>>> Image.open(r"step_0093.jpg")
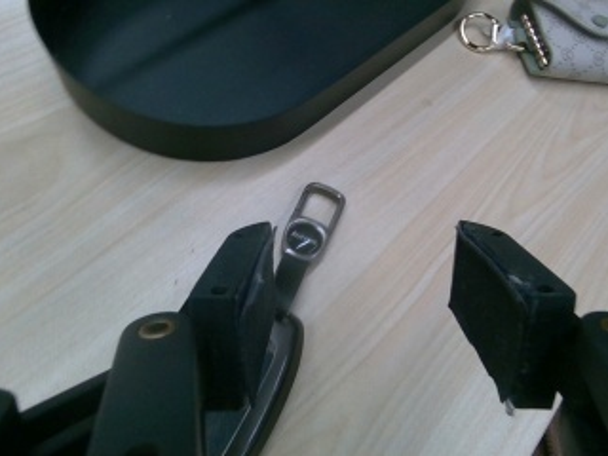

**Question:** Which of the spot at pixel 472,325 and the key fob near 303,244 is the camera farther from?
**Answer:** The key fob near 303,244

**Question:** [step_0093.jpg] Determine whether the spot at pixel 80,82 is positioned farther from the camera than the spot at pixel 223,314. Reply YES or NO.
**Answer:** YES

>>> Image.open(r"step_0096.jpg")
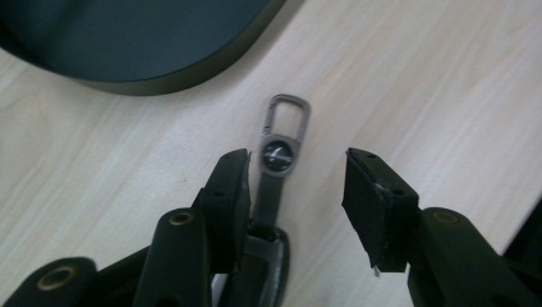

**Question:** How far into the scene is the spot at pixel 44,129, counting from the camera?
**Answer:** 137 millimeters

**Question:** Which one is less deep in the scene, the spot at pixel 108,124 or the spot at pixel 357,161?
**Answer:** The spot at pixel 357,161

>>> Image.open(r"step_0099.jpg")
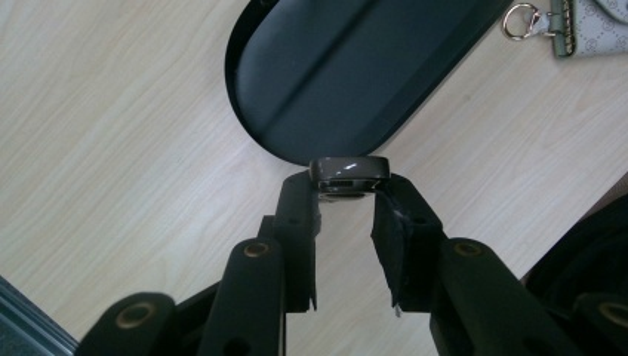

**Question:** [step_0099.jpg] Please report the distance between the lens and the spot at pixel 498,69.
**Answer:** 280 millimeters

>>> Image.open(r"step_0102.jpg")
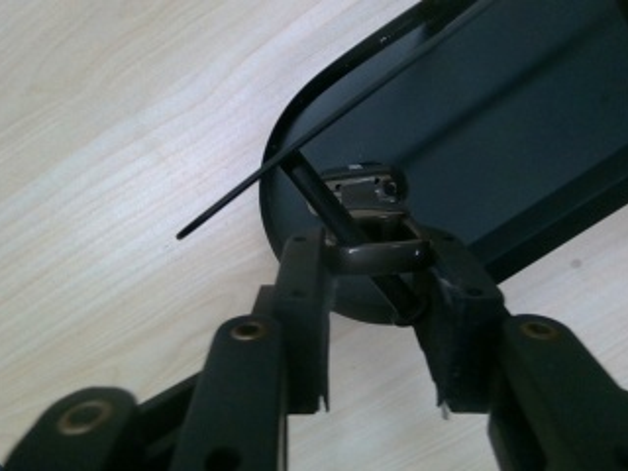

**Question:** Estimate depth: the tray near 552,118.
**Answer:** 248 millimeters

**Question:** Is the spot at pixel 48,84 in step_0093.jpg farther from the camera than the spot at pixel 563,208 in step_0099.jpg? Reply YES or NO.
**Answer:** NO

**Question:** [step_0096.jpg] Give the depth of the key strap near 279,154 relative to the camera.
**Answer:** 139 millimeters

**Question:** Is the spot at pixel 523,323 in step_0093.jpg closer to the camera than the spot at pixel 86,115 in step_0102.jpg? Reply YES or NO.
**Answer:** YES

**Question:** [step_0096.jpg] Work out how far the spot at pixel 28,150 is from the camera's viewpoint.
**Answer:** 137 millimeters

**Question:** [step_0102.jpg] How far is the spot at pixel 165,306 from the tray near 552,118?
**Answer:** 266 millimeters

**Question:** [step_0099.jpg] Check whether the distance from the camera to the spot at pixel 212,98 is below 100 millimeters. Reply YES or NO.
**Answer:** NO

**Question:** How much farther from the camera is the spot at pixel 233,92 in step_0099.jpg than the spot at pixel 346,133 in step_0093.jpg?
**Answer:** 47 millimeters

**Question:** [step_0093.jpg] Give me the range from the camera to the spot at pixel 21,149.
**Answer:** 191 millimeters

